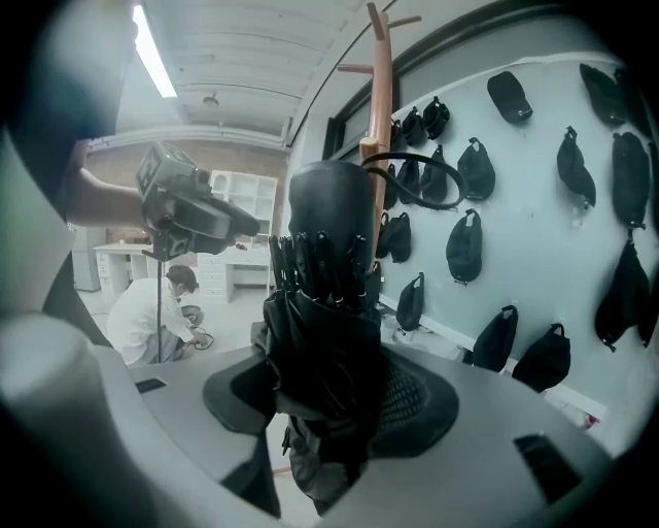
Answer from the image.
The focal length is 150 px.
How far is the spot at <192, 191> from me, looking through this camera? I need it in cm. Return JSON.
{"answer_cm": 17.3}
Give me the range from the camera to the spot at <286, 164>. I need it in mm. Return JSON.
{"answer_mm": 2498}
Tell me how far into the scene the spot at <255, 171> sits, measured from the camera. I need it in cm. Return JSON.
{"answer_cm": 230.6}
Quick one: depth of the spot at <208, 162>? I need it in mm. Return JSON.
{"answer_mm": 1912}
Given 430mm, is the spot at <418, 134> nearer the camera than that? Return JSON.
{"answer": false}
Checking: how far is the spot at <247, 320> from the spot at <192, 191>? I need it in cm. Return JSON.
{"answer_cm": 191.9}
